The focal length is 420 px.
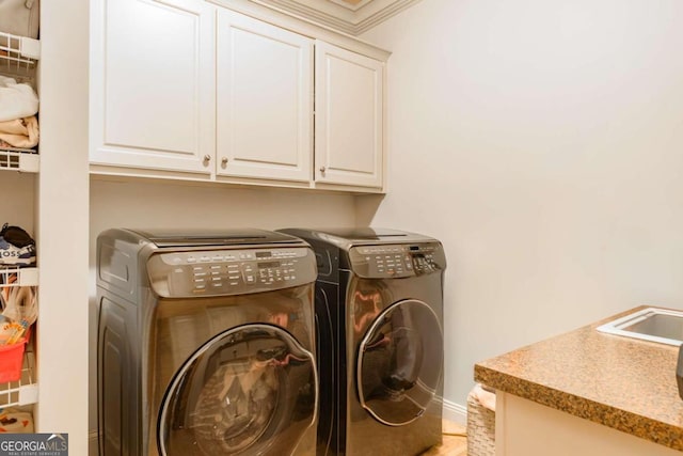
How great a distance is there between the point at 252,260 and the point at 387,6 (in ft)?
6.45

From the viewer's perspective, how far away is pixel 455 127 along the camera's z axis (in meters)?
2.29

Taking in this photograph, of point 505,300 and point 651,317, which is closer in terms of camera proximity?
point 651,317

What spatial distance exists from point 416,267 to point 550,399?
120 cm

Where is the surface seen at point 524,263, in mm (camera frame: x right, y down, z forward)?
(885, 170, 2023)

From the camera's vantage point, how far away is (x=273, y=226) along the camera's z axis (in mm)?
2541

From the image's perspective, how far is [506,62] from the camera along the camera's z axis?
6.82 feet

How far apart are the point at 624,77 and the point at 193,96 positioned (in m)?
1.82

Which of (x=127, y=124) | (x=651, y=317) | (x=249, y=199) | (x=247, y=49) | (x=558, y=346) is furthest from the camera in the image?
(x=249, y=199)

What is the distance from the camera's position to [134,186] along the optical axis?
2.06 metres

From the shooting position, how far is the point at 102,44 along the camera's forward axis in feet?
5.41

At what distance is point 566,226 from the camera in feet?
6.16

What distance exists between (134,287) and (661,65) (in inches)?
81.1

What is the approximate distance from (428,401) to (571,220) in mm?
1079

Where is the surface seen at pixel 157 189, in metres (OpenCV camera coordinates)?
(-0.93, -0.19, 2.12)

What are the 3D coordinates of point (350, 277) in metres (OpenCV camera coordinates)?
(0.04, 0.20, 1.73)

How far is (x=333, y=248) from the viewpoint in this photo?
1810mm

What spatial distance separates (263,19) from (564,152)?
1565mm

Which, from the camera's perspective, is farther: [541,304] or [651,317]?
[541,304]

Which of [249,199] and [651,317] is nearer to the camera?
[651,317]

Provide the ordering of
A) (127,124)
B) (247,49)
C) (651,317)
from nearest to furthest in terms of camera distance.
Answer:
1. (651,317)
2. (127,124)
3. (247,49)

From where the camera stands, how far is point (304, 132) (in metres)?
2.25

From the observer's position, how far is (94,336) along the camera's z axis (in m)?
1.94
